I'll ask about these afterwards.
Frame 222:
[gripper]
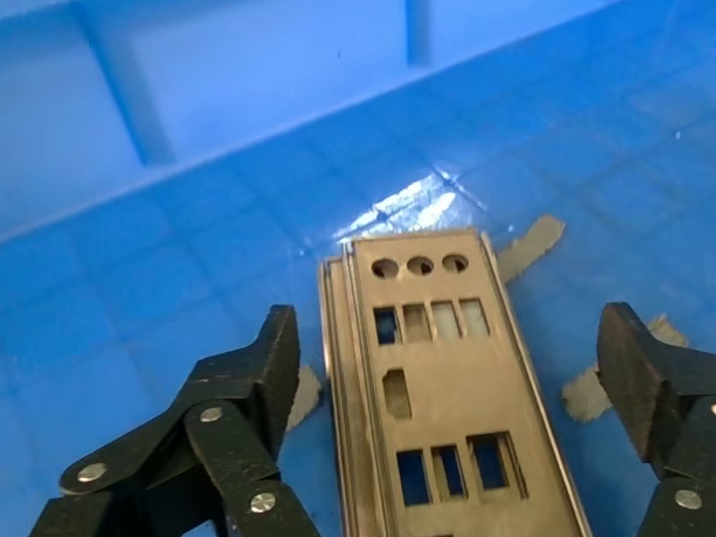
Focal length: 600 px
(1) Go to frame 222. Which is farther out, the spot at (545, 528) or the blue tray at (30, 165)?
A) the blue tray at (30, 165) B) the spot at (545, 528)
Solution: A
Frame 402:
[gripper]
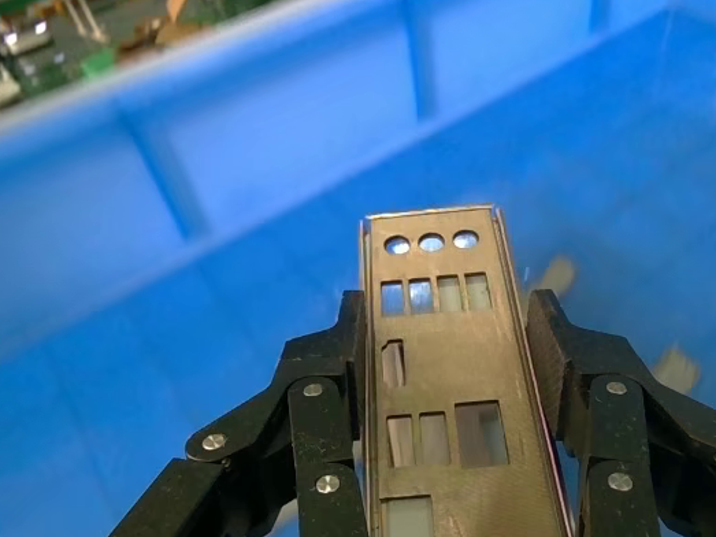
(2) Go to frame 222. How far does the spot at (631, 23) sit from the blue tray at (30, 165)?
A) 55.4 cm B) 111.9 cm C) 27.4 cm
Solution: C
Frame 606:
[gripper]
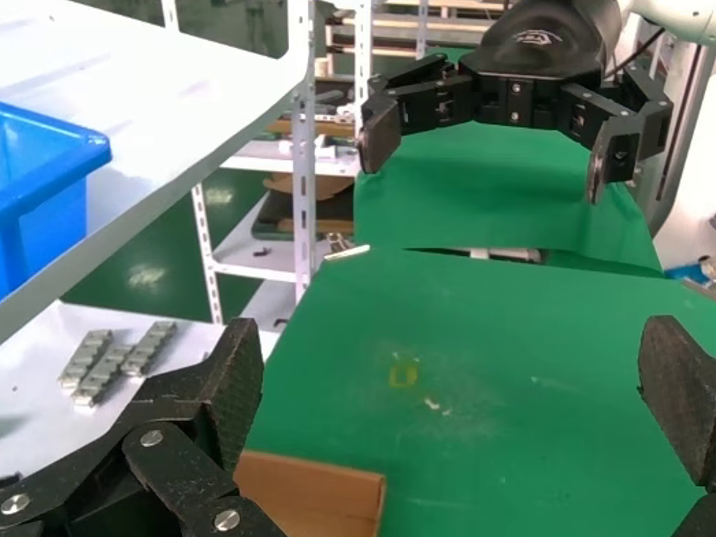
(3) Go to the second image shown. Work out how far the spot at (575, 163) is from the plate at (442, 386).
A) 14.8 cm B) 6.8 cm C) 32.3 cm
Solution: A
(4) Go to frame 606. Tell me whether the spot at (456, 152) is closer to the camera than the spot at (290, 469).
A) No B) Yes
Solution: A
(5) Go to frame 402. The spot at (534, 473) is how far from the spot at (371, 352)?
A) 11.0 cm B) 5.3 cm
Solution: B
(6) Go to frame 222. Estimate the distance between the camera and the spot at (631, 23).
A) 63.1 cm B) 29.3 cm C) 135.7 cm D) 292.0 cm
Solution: B
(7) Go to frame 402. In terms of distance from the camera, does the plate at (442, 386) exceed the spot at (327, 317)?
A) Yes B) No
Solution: B
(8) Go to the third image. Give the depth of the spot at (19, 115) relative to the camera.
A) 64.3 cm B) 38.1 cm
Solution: B
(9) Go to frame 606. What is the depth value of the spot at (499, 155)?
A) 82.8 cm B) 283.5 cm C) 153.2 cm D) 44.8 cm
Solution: C
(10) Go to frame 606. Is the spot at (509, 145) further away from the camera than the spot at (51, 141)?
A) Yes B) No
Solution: A
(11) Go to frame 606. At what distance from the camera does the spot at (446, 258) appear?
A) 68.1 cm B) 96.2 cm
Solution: B
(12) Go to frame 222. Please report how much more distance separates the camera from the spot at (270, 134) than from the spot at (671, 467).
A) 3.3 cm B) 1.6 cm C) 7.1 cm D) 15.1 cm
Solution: D
